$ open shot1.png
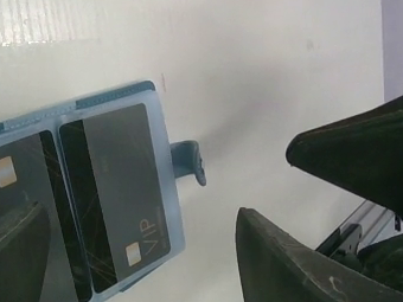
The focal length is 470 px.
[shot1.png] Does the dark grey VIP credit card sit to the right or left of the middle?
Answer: Left.
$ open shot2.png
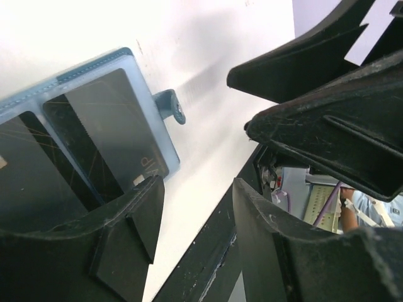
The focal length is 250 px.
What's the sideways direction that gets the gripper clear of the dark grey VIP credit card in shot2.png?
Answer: Right.
